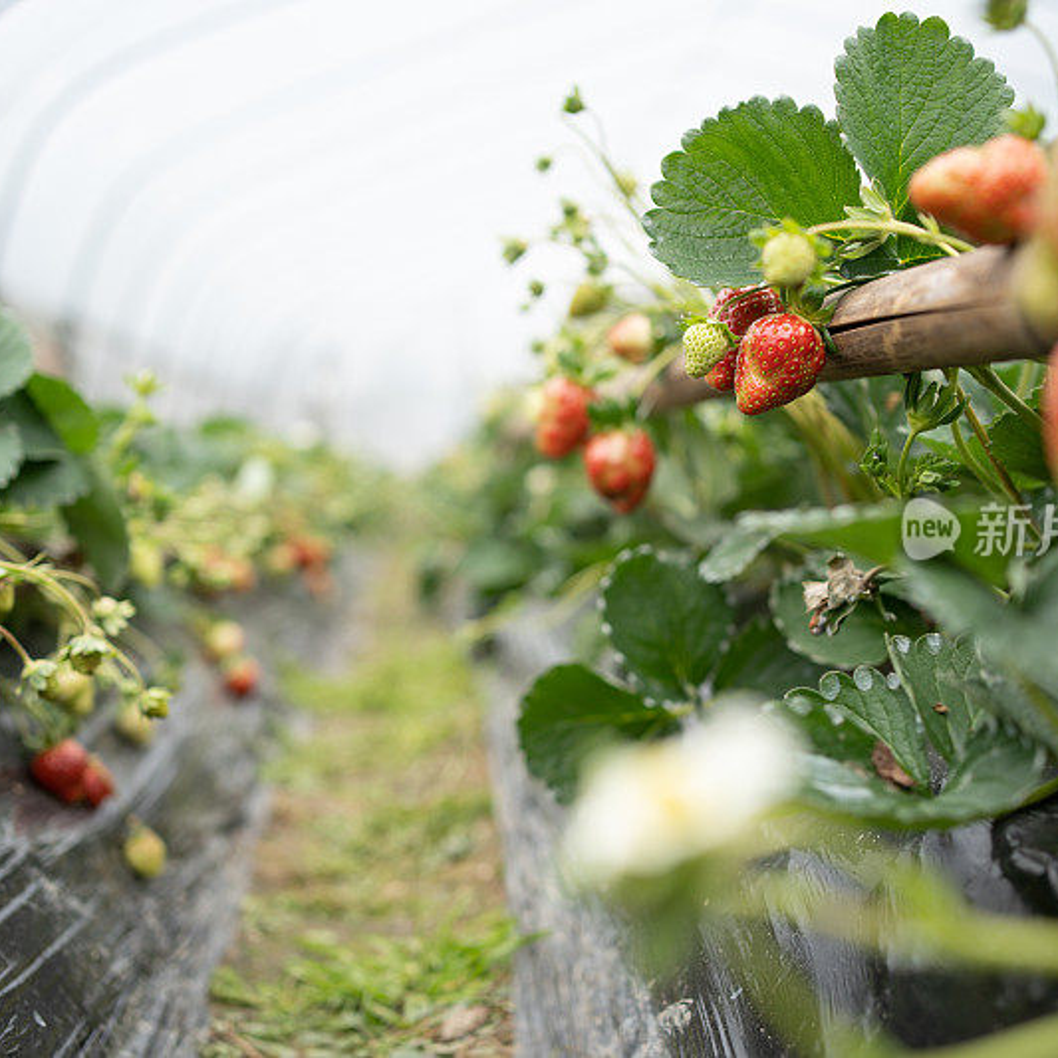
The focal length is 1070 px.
What is the true 3D distance from the green strawberry leaf @ (846,536) to the strawberry cluster @ (755,350), in inches? Leave out the unit.
3.9
What gripper opening do I need for the strawberry cluster @ (755,350), in inches? Leave out the unit.
1.6
Need the closer of the green strawberry leaf @ (846,536) and the strawberry cluster @ (755,350) to the camera.
green strawberry leaf
